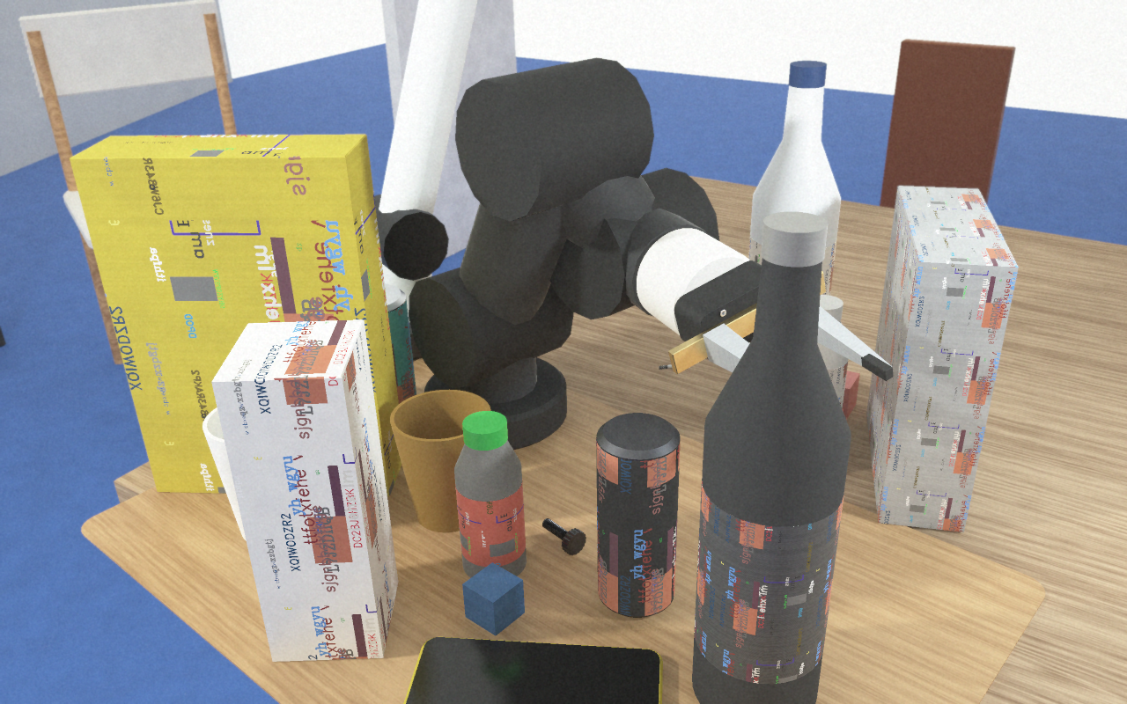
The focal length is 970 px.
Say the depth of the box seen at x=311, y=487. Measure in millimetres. approx. 564 millimeters
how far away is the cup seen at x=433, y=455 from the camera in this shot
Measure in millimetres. approx. 697 millimeters
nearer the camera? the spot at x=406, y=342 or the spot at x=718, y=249 the spot at x=718, y=249
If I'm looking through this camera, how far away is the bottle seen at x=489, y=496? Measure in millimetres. approx. 654 millimeters
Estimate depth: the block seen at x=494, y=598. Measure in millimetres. approx. 632 millimeters
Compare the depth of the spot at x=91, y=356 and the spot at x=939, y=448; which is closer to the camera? the spot at x=939, y=448
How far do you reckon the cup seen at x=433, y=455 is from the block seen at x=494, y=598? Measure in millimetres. approx. 119 millimeters
